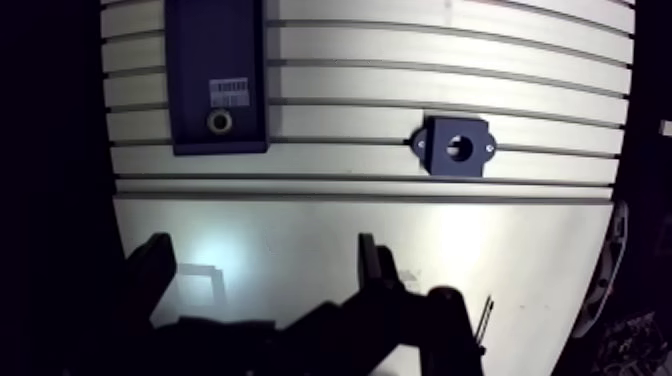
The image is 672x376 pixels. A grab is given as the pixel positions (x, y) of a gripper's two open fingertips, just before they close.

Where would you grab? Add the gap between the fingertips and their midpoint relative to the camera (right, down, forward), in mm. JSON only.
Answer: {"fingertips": [[452, 178], [460, 112]], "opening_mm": 90, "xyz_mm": [164, -69, 484]}

